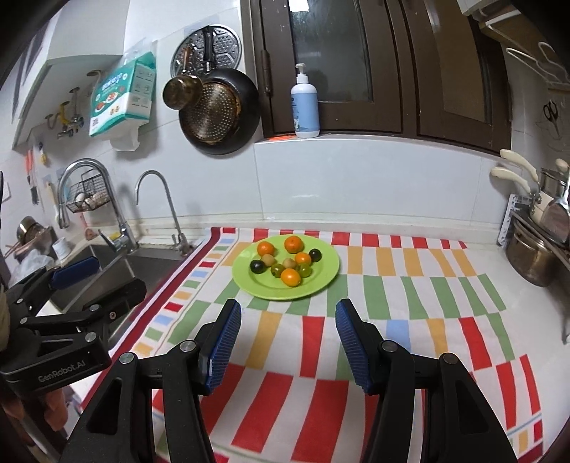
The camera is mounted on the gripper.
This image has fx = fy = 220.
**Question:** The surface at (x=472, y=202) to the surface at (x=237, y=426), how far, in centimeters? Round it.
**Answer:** Close to 68cm.

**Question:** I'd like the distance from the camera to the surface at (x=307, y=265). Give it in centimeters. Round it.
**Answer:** Close to 42cm.

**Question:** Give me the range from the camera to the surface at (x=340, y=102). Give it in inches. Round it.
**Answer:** 18in or so.

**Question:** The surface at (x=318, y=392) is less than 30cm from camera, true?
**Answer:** Yes

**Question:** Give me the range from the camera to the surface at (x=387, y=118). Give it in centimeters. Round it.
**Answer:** The surface at (x=387, y=118) sits about 44cm away.

